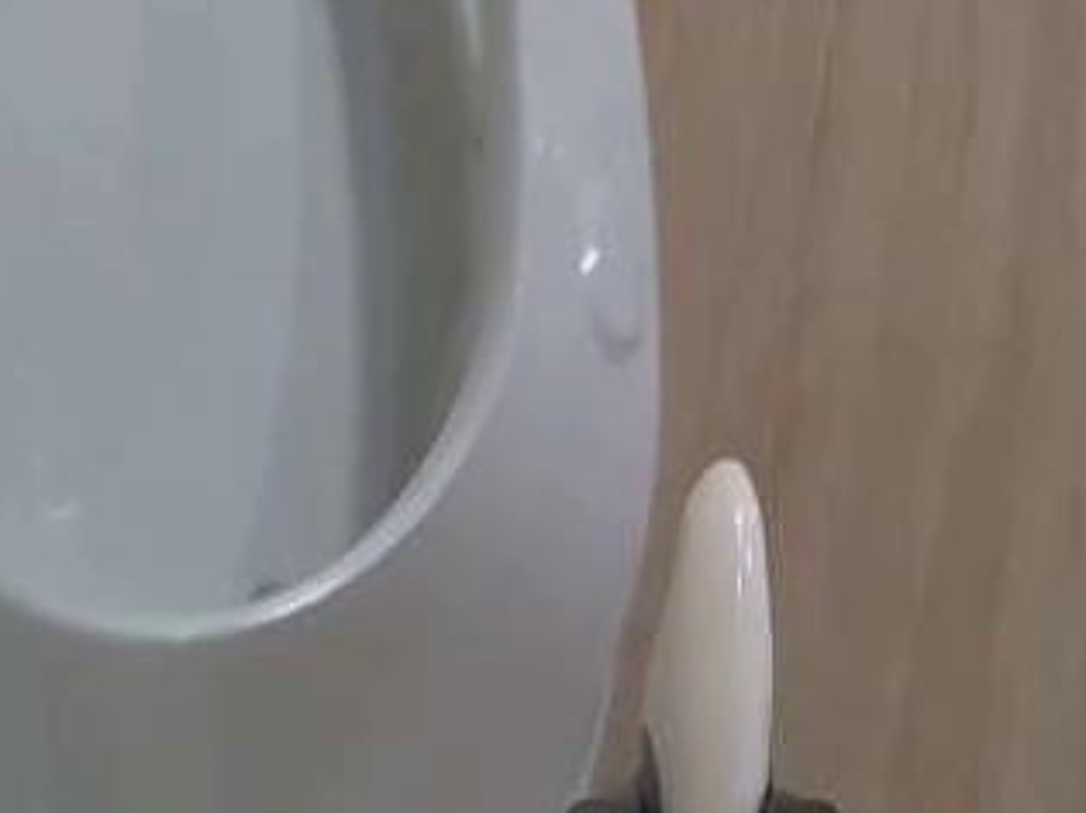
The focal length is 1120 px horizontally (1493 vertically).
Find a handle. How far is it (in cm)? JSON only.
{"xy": [708, 642], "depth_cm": 19.4}
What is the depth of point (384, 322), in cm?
40.8
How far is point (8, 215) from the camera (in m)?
0.32
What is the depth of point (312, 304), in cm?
39.6
